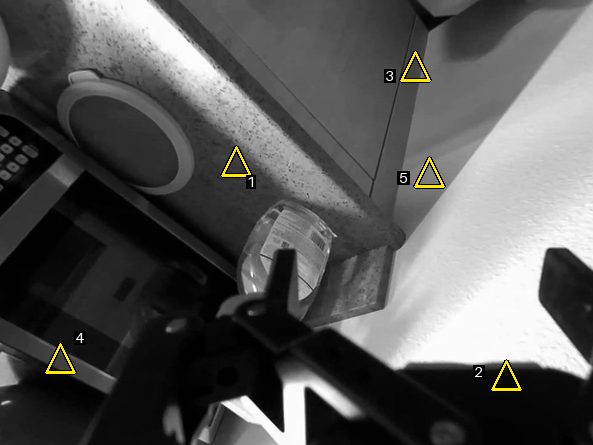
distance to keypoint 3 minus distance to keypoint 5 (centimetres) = 24.0
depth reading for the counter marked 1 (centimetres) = 62.9
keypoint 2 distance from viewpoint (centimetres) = 9.0
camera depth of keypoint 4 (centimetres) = 63.5
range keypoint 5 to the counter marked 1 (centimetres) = 31.9
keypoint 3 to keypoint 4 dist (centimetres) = 84.7
